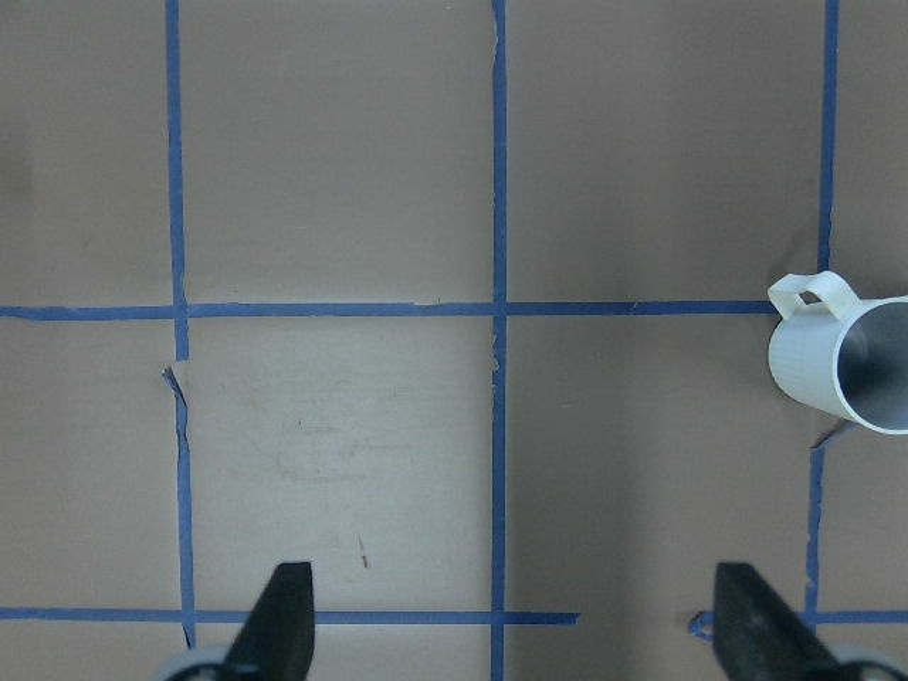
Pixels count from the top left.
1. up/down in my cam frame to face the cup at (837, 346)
Needs to go up.
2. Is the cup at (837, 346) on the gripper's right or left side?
It's right for the cup at (837, 346).
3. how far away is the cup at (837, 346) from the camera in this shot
The depth is 15.7 inches.
